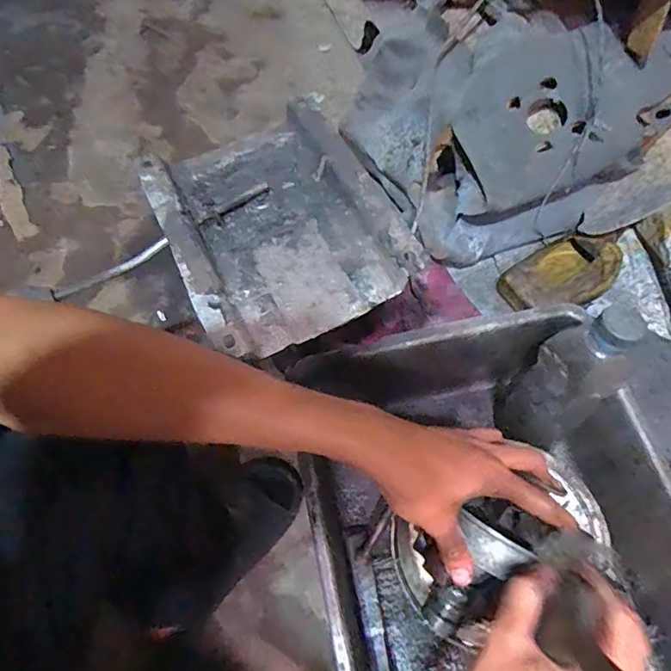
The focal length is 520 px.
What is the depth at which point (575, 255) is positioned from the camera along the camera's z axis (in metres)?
0.862

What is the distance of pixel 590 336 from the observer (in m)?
0.404

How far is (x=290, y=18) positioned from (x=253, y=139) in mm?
942

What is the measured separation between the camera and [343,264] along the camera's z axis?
435 millimetres

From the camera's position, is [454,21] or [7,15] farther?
[7,15]

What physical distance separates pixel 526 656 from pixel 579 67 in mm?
751

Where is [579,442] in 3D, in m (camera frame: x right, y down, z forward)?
(0.245, 0.107, 0.518)

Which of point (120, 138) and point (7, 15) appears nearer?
point (120, 138)

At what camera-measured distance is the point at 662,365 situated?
2.608 feet

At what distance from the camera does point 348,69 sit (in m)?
1.195

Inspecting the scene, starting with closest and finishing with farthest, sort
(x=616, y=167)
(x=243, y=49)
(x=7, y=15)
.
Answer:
1. (x=616, y=167)
2. (x=243, y=49)
3. (x=7, y=15)

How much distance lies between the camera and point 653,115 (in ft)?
2.360

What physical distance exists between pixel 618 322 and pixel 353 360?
0.229m

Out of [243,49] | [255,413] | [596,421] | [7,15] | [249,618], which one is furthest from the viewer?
[7,15]

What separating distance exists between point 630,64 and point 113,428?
800mm

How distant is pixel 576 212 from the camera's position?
86.6 cm

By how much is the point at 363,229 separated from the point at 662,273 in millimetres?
588

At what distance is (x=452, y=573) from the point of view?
353 mm

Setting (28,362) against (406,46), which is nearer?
(28,362)

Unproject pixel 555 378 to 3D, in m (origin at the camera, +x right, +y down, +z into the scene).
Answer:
(0.189, 0.037, 0.444)

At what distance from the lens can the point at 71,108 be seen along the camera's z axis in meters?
1.163

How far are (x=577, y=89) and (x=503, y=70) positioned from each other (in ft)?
0.371

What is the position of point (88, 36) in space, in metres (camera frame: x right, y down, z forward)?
(-0.613, -0.741, 1.280)
